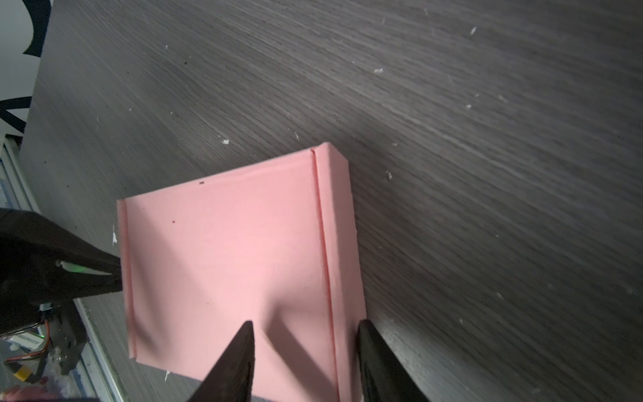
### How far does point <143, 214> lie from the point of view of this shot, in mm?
144 millimeters

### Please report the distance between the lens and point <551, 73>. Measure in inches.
3.6 inches

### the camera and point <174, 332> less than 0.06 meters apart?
No

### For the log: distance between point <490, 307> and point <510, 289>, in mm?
11 millimeters

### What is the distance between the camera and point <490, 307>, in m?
0.100 meters

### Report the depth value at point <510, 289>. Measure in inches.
3.8 inches

